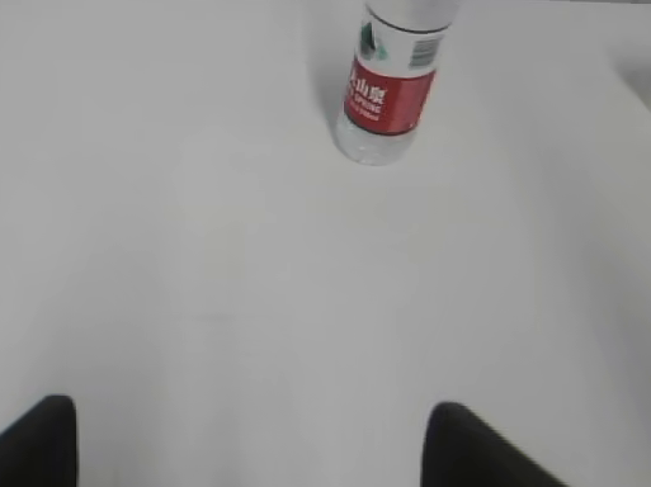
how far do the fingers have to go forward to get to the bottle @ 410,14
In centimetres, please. 33.4 centimetres more.
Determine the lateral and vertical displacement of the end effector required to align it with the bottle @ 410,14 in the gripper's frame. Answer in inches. It's 4.0 inches right and 3.0 inches up in the gripper's frame.
